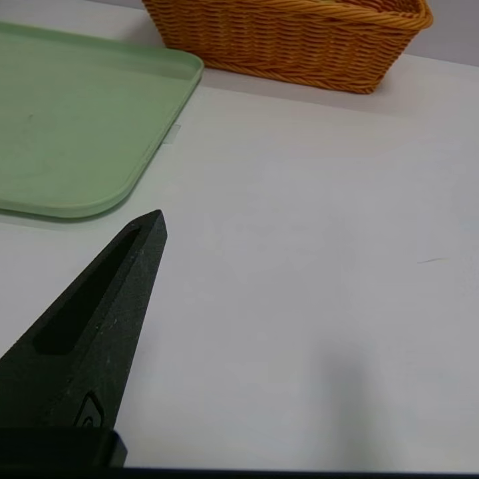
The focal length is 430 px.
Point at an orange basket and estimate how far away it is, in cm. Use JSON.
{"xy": [326, 44], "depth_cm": 41.1}
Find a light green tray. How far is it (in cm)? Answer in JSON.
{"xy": [21, 114], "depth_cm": 32.4}
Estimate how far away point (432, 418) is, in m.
0.193
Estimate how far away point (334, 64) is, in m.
0.430
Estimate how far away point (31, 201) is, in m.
0.256
